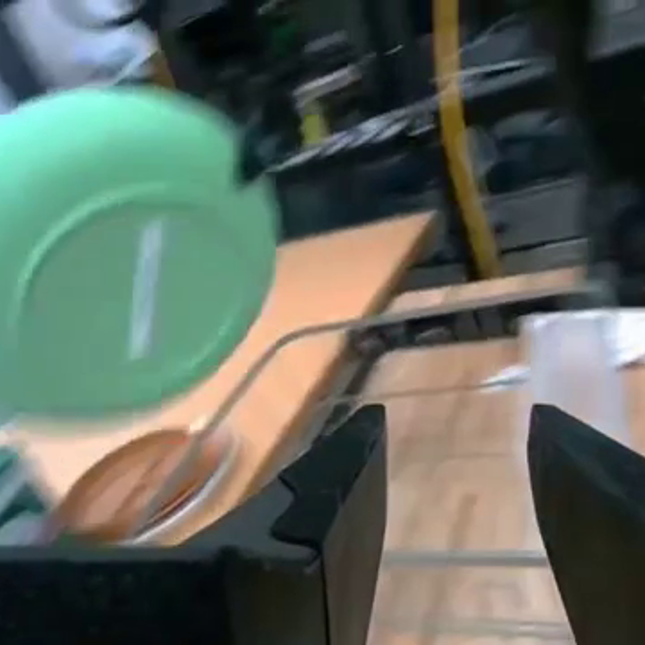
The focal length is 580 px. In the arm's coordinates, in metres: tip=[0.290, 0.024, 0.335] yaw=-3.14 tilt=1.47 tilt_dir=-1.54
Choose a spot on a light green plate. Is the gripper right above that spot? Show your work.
Light green plate: pixel (81, 267)
Going straight down, the gripper lands: below the image
Gap right in the image ≈ -0.207 m
Gap up in the image ≈ 0.237 m
Image right, in the arm's axes = (cos(yaw), sin(yaw)) = (cos(-3.14), sin(-3.14)) = (-1.000, -0.002)
Image up, in the arm's axes = (-sin(yaw), cos(yaw)) = (0.002, -1.000)
Move = gap right × image right + gap up × image up = -0.207 × (-1.000, -0.002) + 0.237 × (0.002, -1.000) = (0.207, -0.237) m
New position = tip + move = (0.290, 0.024) + (0.207, -0.237) = (0.497, -0.213) m
Distance to move = √(0.207² + (-0.237)²) = 0.315 m
Lined up (within 0.02 m)? 0.315 ≥ 0.02, so no
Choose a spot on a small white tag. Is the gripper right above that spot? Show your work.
Small white tag: pixel (149, 253)
Going straight down, the gripper lands: below the image
Gap right in the image ≈ -0.174 m
Gap up in the image ≈ 0.257 m
Image right, in the arm's axes = (cos(yaw), sin(yaw)) = (cos(-3.14), sin(-3.14)) = (-1.000, -0.002)
Image up, in the arm's axes = (-sin(yaw), cos(yaw)) = (0.002, -1.000)
Move = gap right × image right + gap up × image up = -0.174 × (-1.000, -0.002) + 0.257 × (0.002, -1.000) = (0.175, -0.257) m
New position = tip + move = (0.290, 0.024) + (0.175, -0.257) = (0.465, -0.233) m
Distance to move = √(0.175² + (-0.257)²) = 0.311 m
Lined up (within 0.02 m)? 0.311 ≥ 0.02, so no
